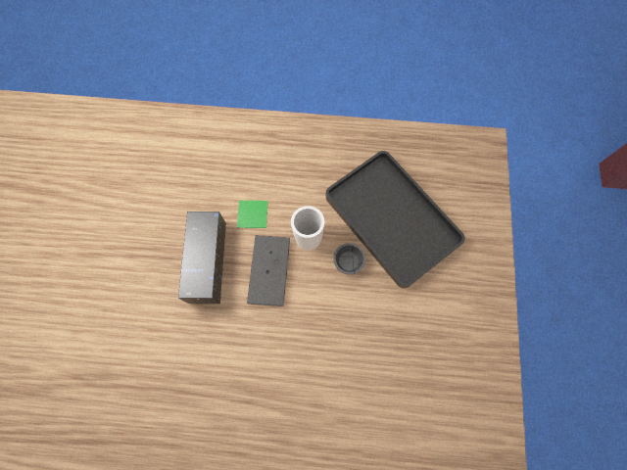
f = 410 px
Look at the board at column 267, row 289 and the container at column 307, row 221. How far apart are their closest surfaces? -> 8 mm
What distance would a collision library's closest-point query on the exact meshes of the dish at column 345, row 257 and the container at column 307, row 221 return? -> 29 mm
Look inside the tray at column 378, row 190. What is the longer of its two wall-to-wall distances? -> 199 mm
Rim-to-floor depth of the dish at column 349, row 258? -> 16 mm
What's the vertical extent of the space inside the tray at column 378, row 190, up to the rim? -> 13 mm
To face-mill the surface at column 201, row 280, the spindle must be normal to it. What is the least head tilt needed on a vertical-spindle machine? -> 0°
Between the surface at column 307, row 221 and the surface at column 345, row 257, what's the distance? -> 84 mm
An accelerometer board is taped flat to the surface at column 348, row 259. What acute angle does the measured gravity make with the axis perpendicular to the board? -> 0°
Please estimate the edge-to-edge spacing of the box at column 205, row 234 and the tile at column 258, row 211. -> 18 mm
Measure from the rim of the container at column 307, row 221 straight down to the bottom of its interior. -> 76 mm
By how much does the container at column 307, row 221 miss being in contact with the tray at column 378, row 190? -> 42 mm
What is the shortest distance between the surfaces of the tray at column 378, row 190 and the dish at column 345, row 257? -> 12 mm
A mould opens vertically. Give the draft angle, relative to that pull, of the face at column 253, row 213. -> 90°
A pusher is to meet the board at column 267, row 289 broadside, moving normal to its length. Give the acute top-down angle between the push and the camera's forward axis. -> 86°
